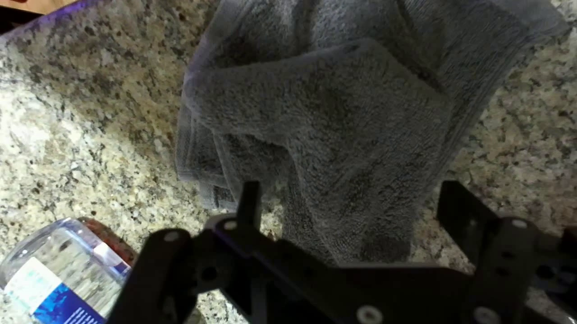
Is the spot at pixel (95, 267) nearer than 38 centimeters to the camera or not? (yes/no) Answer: yes
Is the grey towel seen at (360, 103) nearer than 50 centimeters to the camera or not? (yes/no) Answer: yes
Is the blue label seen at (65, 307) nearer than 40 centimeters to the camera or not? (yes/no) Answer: yes
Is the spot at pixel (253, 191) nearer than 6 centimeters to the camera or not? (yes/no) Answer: no
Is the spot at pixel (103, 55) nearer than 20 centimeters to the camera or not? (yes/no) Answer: no
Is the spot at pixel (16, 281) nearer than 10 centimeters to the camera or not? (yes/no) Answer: no
